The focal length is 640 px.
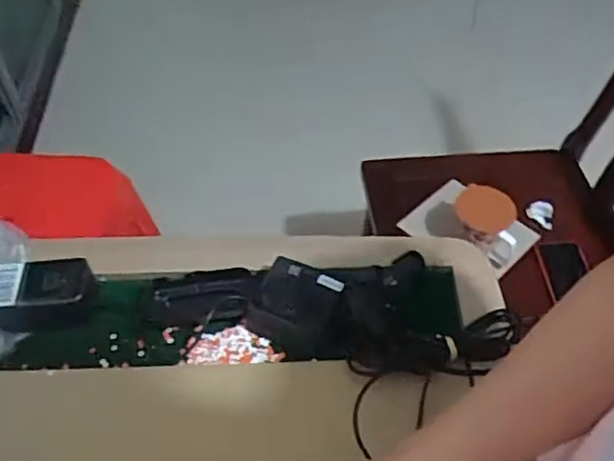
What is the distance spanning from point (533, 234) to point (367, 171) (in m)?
0.318

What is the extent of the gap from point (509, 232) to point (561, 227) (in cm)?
15.8

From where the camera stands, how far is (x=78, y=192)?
3.501ft

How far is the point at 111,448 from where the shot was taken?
572 millimetres

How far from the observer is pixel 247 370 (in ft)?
2.011

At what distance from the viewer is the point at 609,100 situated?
1.205 meters

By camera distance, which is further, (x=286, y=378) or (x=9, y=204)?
(x=9, y=204)

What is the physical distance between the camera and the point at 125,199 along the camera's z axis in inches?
43.44

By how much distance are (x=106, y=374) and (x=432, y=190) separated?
767 millimetres

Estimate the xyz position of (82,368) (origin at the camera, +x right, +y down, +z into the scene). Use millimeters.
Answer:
(-215, 132, 620)

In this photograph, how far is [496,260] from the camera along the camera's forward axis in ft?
3.588

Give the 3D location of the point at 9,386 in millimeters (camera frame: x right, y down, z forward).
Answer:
(-273, 143, 596)

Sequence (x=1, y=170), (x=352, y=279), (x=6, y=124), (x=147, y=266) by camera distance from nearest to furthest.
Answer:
1. (x=352, y=279)
2. (x=147, y=266)
3. (x=1, y=170)
4. (x=6, y=124)

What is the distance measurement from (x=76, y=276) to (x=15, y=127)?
6.817 ft

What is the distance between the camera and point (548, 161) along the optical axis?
3.954 feet

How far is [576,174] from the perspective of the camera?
1.176 metres

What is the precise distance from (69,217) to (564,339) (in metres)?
0.884

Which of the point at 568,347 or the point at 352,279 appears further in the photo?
the point at 352,279

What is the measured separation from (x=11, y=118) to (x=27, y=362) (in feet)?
6.781

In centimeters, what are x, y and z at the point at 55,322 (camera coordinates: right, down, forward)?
(-24.8, 9.1, 63.9)

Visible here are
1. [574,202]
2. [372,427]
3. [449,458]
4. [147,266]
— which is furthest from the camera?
[574,202]

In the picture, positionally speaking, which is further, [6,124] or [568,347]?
[6,124]

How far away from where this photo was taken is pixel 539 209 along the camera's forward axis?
1.132 metres
